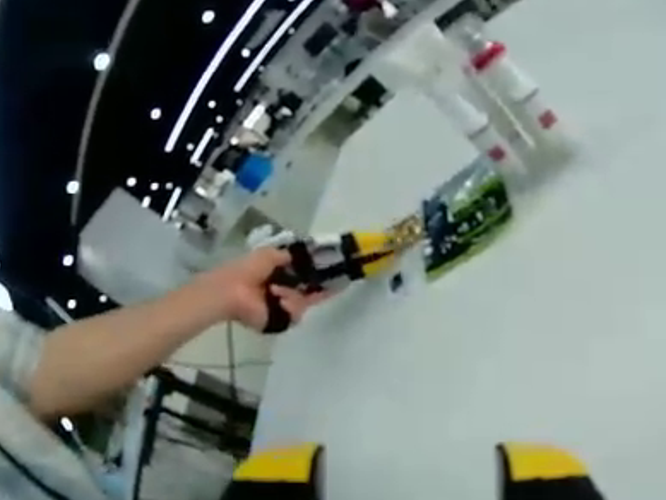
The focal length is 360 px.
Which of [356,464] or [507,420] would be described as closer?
[507,420]

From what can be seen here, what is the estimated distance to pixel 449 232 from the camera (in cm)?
38.0

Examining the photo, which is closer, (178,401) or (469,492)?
(469,492)

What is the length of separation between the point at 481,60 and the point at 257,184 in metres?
2.957

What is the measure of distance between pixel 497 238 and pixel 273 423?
1.329 feet

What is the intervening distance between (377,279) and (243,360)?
5.854 ft

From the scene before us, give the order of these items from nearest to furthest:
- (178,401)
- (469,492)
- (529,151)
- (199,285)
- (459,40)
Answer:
(469,492) → (459,40) → (529,151) → (199,285) → (178,401)

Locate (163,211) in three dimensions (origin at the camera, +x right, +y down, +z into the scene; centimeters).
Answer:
(-270.5, -65.2, 521.9)

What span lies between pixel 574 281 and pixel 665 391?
109 mm

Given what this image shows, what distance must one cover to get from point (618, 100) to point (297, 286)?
16.65 inches

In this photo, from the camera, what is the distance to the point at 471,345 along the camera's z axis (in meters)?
0.266

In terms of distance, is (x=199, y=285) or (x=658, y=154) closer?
(x=658, y=154)

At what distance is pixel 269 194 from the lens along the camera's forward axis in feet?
9.848

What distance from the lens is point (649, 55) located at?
246 mm

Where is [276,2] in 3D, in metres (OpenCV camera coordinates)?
(-1.082, -3.776, 4.518)

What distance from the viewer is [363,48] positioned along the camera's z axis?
11.316ft

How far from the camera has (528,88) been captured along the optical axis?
0.252 m

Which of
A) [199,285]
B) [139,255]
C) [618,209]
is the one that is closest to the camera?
[618,209]

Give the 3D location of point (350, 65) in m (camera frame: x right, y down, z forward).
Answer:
(0.085, -1.824, 3.232)

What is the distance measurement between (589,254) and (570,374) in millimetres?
94

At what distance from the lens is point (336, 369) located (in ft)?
1.383

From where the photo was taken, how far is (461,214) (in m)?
0.380

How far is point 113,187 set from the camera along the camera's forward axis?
4.325 meters
